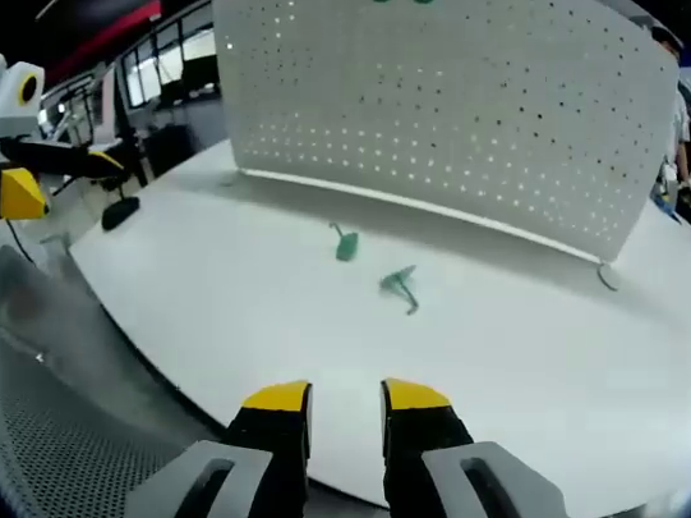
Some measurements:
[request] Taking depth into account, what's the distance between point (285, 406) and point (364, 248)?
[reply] 257 millimetres
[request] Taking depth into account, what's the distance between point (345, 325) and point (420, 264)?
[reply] 118 millimetres
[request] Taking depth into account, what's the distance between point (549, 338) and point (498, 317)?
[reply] 67 millimetres
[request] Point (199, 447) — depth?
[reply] 51 millimetres
